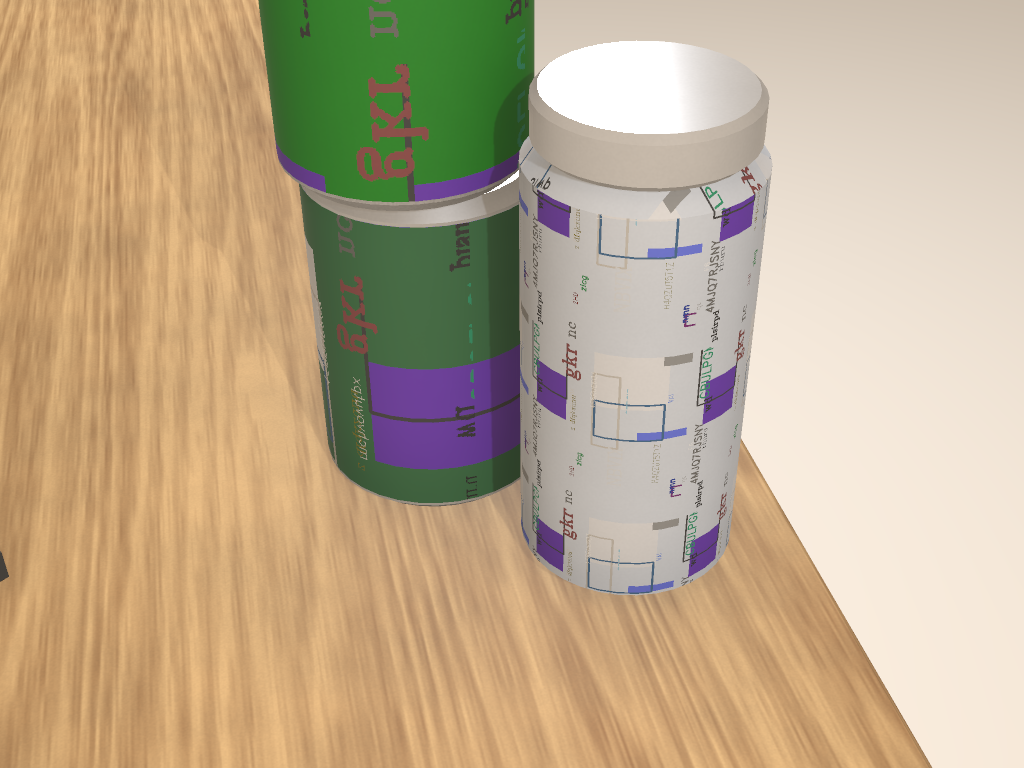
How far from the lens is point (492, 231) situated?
38.3 centimetres

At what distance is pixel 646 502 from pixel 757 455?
1.324m

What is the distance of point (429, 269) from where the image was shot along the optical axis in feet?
1.259

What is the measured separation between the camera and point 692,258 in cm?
33.4

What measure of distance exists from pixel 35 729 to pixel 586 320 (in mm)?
185

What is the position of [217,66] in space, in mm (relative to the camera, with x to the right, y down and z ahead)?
(-156, -168, 725)

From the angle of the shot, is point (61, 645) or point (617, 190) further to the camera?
point (61, 645)

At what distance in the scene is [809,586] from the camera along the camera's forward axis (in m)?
0.411

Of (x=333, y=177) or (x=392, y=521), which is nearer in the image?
(x=333, y=177)

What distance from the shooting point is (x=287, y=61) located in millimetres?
356

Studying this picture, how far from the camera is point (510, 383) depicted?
0.419 metres

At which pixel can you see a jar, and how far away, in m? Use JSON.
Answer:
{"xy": [637, 308], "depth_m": 0.341}

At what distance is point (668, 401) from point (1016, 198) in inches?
79.04

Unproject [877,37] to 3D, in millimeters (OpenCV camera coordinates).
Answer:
(726, -689, 2726)

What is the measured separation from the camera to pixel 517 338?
1.351 feet

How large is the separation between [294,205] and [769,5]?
245.9 cm

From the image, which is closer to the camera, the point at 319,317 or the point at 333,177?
the point at 333,177

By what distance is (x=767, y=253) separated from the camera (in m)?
2.060
